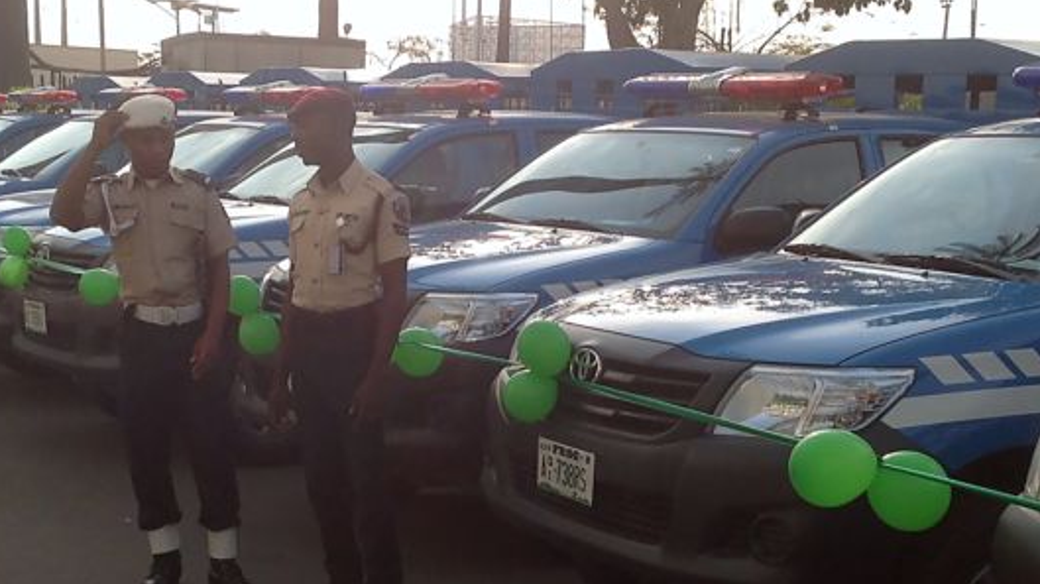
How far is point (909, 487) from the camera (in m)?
4.195
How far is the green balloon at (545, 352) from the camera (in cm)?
509.4
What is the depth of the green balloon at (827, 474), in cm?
412.9
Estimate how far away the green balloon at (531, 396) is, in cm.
515.2
